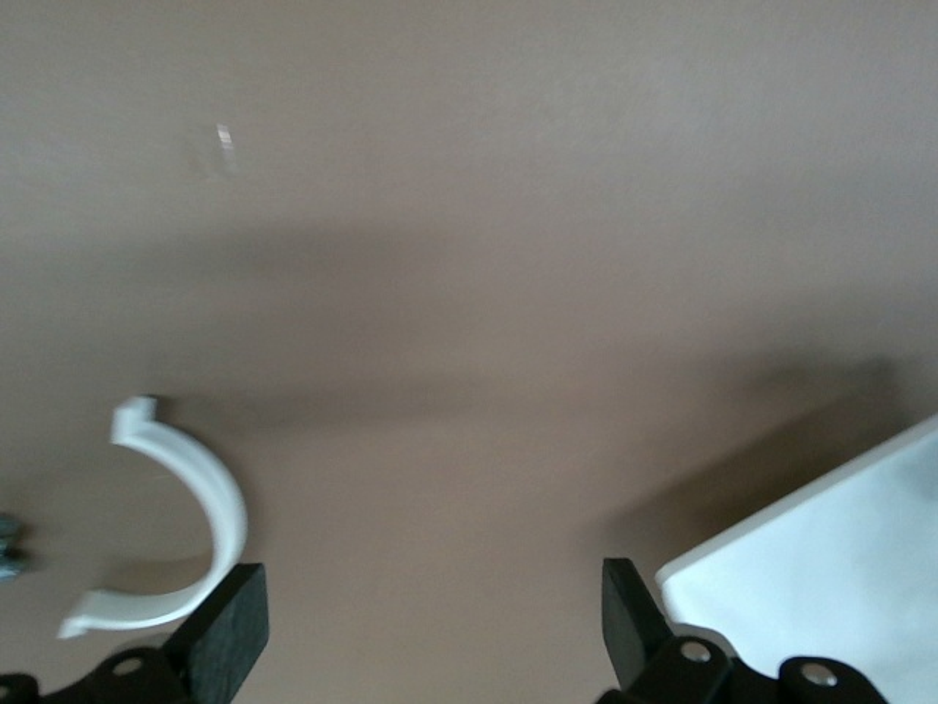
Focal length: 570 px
Exercise: find the lateral displacement from the fingertips to the white curved clip at pixel (103, 609). Answer: 266 mm left.
Operator here: in the gripper camera, should I jog up or down to aim at the white curved clip at pixel (103, 609)? Answer: Down.
What's the remaining forward stroke to the white curved clip at pixel (103, 609)? Answer: 242 mm.
